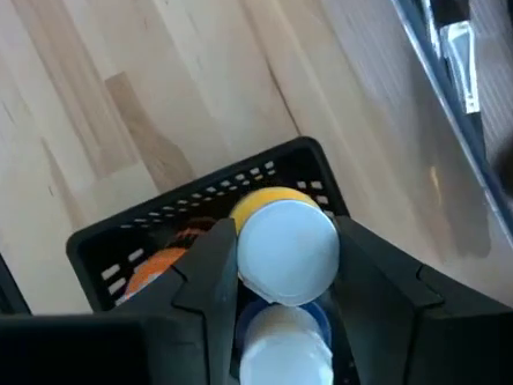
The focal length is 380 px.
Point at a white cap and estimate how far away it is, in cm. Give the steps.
Pixel: (287, 250)
Opposite edges: (288, 200), (288, 305)
Span in the image = 305 − 200 = 105 px
Actual span ≈ 2.7 cm
Depth = focal length × actual span / span in the image = 380 × 2.7 / 105 = 9.8 cm
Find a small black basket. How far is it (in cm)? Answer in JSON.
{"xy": [139, 241], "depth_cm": 19.2}
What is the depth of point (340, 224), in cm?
10.5
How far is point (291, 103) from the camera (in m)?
0.205
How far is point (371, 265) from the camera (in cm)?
8.2
